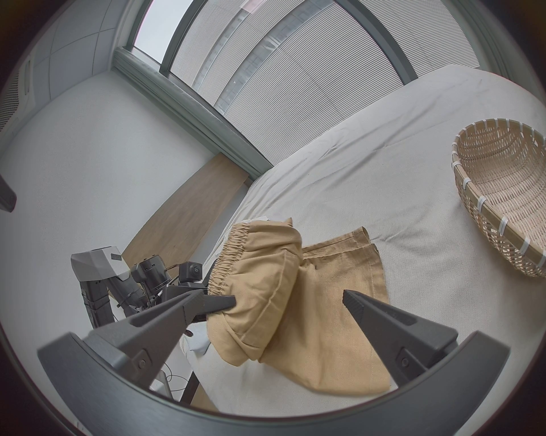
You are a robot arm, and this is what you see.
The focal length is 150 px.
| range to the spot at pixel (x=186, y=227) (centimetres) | 98 |
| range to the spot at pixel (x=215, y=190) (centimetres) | 122 |
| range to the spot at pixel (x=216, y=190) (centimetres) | 122 |
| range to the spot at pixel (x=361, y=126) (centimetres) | 56 |
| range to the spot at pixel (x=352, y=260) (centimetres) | 24 |
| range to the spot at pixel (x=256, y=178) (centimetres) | 150 |
